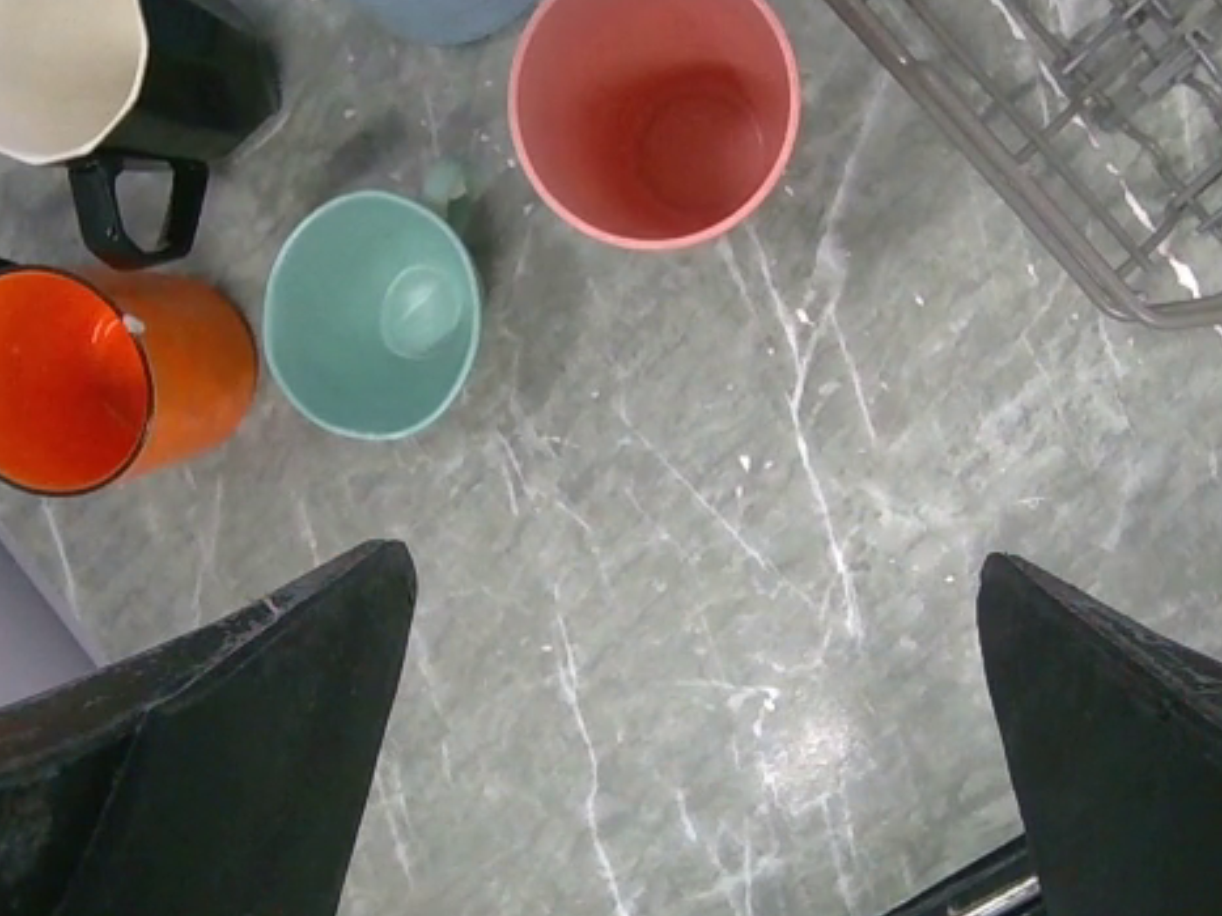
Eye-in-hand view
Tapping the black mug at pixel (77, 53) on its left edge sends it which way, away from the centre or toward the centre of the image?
Toward the centre
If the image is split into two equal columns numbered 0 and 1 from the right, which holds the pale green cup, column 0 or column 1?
Column 1
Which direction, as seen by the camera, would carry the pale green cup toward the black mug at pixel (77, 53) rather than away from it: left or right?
Left
